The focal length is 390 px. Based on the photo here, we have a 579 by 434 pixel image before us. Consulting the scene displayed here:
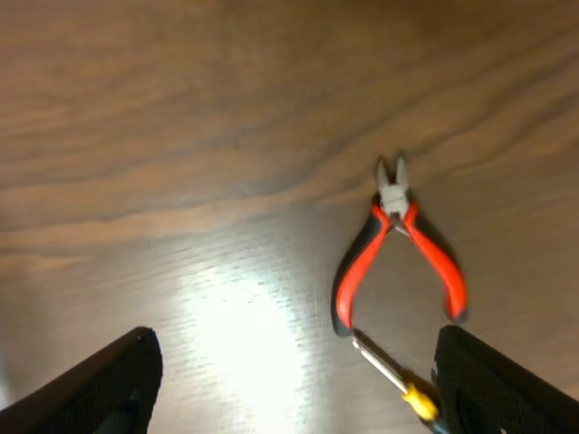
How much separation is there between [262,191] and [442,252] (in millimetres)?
111

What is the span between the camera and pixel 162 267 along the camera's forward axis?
236mm

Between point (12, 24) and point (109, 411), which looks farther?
point (12, 24)

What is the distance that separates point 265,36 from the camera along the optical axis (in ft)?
0.657

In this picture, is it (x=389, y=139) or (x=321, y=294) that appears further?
(x=321, y=294)

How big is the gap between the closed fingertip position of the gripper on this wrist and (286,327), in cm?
15.6

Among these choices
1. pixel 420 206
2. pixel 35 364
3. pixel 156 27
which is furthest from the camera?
pixel 35 364

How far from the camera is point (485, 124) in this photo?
0.211 metres

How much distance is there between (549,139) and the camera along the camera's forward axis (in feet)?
0.700

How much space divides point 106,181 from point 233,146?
0.247ft

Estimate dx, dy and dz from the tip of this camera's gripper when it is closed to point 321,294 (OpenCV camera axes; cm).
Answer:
(2.0, 1.3, 14.5)

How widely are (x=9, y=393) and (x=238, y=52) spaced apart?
0.268 m

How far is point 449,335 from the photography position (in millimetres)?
89

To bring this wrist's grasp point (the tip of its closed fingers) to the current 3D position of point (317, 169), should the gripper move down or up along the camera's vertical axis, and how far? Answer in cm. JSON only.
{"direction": "up", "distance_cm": 6.1}

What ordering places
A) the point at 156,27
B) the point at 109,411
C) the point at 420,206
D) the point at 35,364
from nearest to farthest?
the point at 109,411
the point at 156,27
the point at 420,206
the point at 35,364

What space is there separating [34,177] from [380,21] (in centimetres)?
20.8

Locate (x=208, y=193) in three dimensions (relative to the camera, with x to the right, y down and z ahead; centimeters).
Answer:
(-4.6, -1.3, 22.3)

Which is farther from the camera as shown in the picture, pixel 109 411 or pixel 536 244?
pixel 536 244

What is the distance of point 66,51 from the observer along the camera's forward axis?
203 millimetres

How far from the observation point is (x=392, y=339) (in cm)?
24.8

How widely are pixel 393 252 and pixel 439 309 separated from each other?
0.049 metres

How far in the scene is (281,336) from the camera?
248mm

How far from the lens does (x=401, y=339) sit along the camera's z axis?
24.8cm

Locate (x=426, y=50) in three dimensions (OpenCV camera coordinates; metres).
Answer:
(0.071, -0.087, 0.201)

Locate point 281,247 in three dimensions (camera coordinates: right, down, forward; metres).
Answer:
(-0.004, 0.018, 0.232)

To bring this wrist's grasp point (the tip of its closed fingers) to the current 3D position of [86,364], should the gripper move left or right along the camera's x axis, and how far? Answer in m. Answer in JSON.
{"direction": "left", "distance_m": 0.038}

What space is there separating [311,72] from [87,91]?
0.120 m
